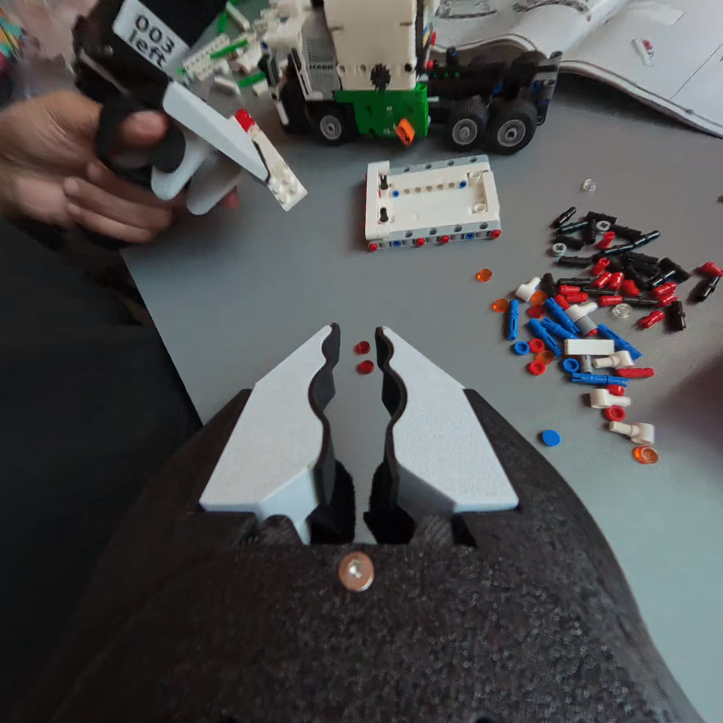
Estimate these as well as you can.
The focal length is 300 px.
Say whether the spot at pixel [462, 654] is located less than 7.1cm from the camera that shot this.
yes
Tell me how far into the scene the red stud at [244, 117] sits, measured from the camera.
17.7cm
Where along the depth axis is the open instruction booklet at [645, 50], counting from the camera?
21.9cm
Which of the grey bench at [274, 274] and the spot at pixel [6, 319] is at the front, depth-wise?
the spot at pixel [6, 319]
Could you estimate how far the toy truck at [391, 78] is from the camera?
20.6cm
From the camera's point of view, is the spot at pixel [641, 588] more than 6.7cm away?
yes
